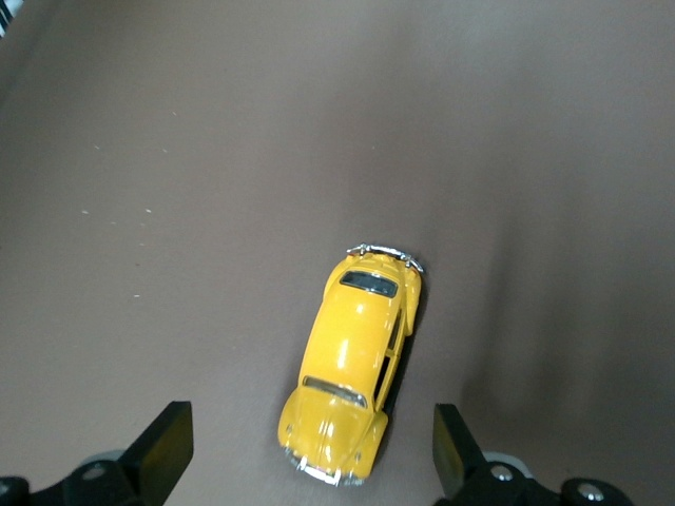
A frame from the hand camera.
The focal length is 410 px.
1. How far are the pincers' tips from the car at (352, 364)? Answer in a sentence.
The fingertips are 2.4 cm from the car at (352, 364).
